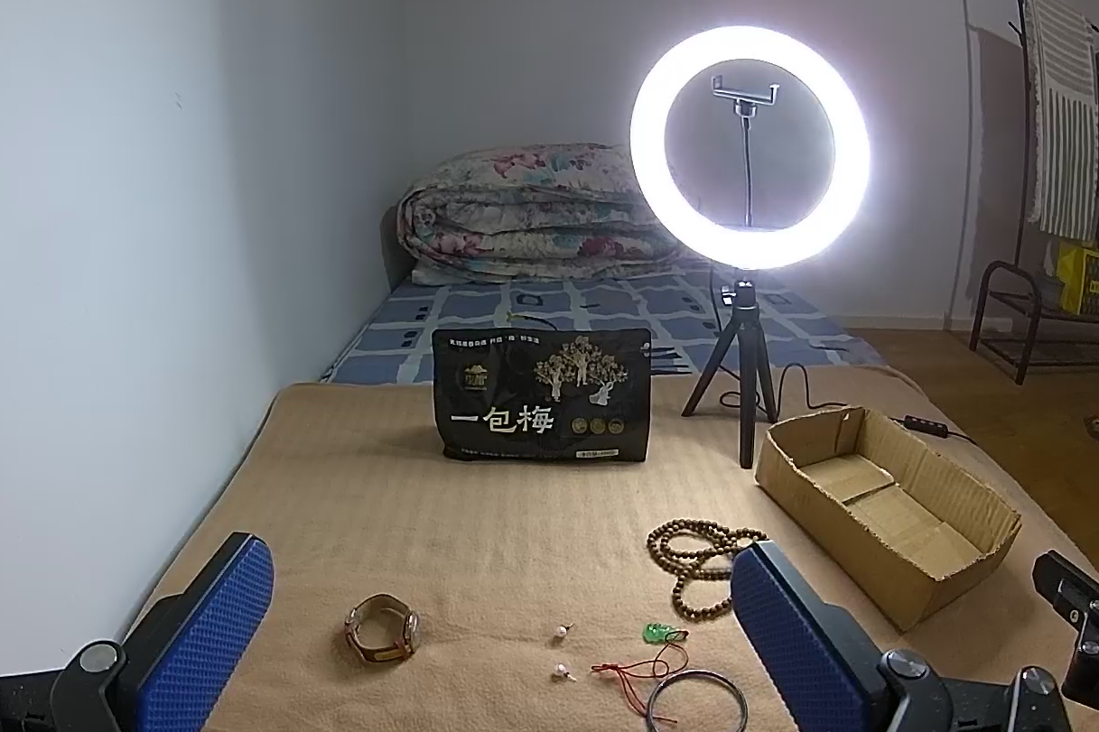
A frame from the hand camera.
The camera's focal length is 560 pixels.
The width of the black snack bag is 14cm.
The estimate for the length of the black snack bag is 24cm.
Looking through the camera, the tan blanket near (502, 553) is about 49cm away.
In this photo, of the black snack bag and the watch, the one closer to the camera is the watch.
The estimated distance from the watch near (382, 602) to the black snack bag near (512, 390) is 28cm.
